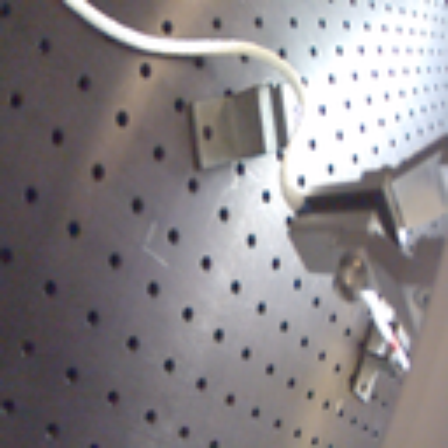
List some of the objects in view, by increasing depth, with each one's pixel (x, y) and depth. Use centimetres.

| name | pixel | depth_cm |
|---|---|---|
| white cable | [159, 47] | 18.3 |
| metal bracket | [260, 120] | 19.7 |
| metal bracket | [372, 362] | 30.3 |

